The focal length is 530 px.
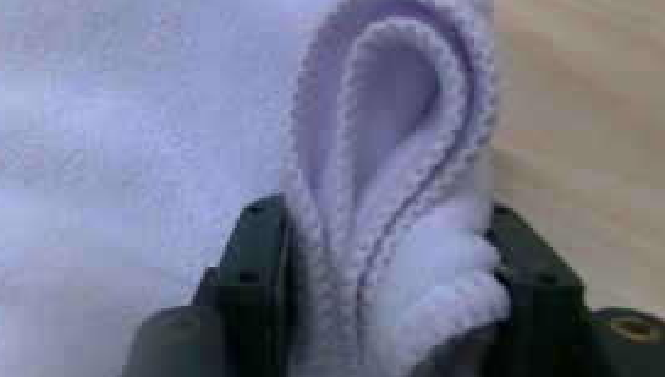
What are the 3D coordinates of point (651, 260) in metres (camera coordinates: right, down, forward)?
(0.063, 0.014, 0.105)

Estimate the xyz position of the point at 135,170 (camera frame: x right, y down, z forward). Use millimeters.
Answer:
(-52, -5, 141)

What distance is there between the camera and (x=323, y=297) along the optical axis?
90 mm

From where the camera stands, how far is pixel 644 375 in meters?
0.06

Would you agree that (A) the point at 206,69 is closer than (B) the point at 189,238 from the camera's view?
No

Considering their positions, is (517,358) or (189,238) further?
(189,238)

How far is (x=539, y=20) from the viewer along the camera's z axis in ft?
0.45

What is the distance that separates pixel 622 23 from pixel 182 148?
11.6 centimetres

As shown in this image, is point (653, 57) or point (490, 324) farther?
point (653, 57)

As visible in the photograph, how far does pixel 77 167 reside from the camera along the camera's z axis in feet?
0.46

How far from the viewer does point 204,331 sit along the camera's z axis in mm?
68

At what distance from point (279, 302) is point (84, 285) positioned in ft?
0.20

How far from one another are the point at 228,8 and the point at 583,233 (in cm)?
11.5

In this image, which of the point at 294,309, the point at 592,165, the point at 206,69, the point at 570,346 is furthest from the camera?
the point at 206,69

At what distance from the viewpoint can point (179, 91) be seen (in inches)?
6.01

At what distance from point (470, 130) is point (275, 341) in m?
0.05

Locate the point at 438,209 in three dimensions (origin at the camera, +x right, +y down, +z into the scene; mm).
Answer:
(18, 4, 89)

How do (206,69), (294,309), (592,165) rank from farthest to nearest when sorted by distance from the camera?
1. (206,69)
2. (592,165)
3. (294,309)

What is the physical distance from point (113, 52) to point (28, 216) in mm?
56

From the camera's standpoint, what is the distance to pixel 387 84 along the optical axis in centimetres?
9.4

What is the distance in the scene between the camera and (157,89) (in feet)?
0.51

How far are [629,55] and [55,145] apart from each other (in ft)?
0.49

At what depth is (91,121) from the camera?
0.15 m
